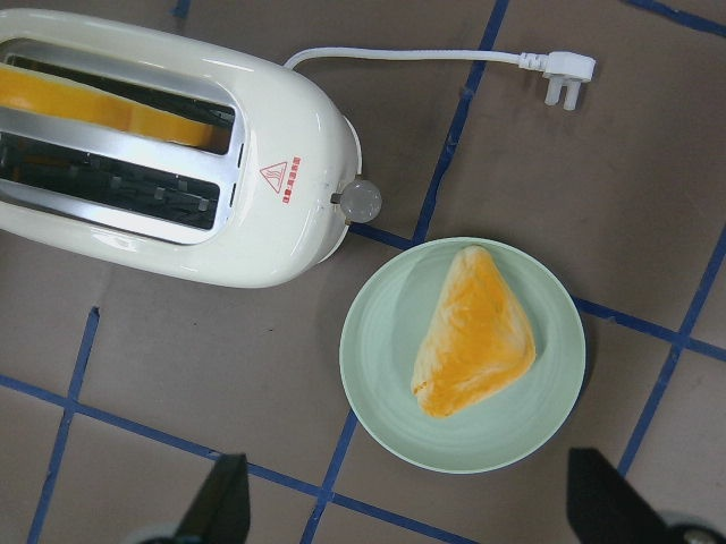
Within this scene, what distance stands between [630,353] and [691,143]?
177mm

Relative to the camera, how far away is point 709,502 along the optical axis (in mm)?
455

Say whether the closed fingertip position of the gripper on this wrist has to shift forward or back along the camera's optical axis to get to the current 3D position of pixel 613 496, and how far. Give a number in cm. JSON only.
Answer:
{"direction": "back", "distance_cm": 4.1}

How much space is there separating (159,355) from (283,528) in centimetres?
19.4

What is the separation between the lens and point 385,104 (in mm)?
427

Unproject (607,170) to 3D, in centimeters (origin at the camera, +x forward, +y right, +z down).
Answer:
(42.4, 19.2, -7.9)

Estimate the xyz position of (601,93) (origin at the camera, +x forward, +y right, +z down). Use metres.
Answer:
(0.417, 0.185, -0.140)

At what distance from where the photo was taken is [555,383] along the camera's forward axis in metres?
0.438

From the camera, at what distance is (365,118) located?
1.406 ft

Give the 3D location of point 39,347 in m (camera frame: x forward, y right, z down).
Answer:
(0.469, -0.297, 0.071)

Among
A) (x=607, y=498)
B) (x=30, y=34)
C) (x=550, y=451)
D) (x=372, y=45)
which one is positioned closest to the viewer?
(x=607, y=498)

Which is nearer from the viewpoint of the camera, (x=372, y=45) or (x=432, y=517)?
(x=372, y=45)

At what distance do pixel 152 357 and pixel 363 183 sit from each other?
0.282 metres

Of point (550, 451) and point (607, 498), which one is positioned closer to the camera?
point (607, 498)

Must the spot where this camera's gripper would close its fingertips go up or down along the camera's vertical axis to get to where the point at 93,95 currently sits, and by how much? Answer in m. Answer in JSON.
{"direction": "up", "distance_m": 0.131}

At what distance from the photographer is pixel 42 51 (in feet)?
0.916

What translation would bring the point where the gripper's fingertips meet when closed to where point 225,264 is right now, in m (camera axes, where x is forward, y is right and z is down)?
(0.131, -0.091, -0.062)

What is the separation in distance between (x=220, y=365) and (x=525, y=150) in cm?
31.8

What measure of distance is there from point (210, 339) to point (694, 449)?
0.430 metres

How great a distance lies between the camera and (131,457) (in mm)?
477

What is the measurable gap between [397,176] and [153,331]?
0.827 feet

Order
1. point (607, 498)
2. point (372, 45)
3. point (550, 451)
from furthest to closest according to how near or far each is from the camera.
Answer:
point (550, 451), point (372, 45), point (607, 498)

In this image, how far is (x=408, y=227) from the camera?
439 millimetres

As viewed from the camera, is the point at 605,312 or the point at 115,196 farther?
the point at 605,312

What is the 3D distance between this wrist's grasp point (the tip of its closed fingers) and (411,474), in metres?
0.330

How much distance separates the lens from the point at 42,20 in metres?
0.274

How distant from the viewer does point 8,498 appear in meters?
0.490
